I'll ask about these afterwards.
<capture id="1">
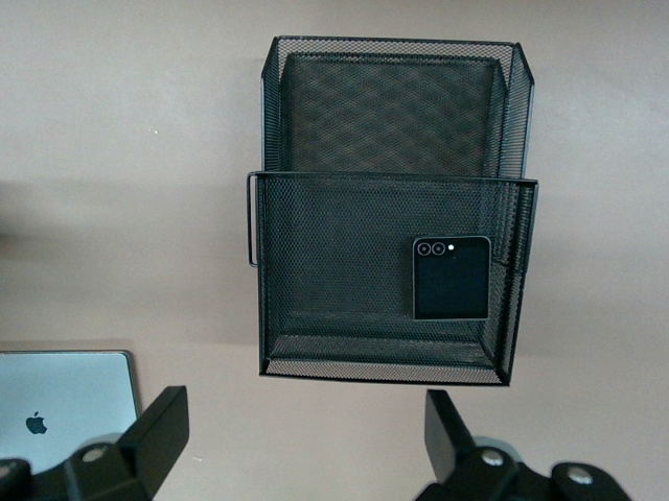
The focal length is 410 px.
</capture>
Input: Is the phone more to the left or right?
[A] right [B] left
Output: A
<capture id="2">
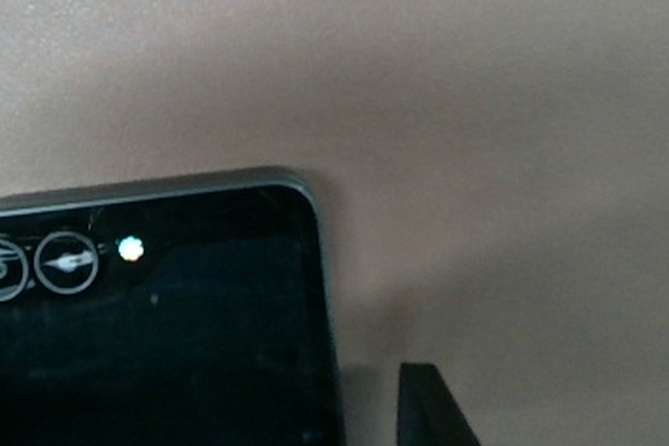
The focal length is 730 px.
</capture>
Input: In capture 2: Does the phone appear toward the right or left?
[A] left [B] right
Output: A
